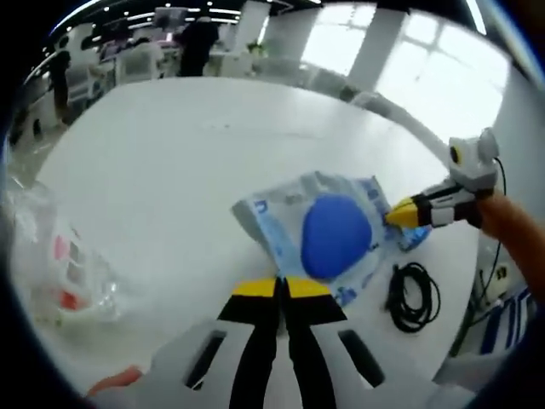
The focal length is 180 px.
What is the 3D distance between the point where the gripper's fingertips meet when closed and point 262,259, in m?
0.06

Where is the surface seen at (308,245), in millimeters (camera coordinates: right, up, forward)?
(24, -38, 147)

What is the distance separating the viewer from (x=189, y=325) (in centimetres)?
11.4

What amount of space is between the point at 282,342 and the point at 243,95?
64.8 cm

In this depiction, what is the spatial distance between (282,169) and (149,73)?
2304 mm

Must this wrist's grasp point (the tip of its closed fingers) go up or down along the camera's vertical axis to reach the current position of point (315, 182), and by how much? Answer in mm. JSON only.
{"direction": "up", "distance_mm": 68}

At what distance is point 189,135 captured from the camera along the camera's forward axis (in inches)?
11.74

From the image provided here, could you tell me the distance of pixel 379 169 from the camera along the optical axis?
43.1 centimetres

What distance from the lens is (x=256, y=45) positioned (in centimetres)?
229.1

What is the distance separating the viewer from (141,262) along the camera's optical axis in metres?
0.13

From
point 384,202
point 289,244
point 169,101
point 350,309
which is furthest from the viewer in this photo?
point 169,101

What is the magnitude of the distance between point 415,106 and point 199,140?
2.62m

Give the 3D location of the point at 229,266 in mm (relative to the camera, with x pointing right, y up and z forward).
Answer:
(-50, -66, 166)

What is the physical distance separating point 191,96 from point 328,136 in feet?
1.42

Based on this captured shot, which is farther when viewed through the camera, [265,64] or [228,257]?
[265,64]

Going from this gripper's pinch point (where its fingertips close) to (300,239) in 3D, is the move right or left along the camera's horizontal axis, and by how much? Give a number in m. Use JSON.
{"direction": "right", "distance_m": 0.020}

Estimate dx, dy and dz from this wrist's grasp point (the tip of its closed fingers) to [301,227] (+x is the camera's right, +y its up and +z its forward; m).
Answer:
(0.022, 0.027, 0.030)

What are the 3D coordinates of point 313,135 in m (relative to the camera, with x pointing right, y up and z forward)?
(0.088, 0.167, 0.441)

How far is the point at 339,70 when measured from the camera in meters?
2.63

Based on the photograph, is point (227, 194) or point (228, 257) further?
point (227, 194)

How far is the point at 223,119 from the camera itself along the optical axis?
1.216 ft

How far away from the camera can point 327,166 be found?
347mm

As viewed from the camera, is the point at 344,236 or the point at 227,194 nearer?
the point at 344,236

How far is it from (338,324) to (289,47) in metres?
5.46

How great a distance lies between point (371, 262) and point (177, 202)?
245 mm

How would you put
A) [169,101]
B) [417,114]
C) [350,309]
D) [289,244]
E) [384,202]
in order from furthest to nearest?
[417,114], [169,101], [384,202], [350,309], [289,244]

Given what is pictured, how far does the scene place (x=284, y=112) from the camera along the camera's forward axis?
50.3 centimetres
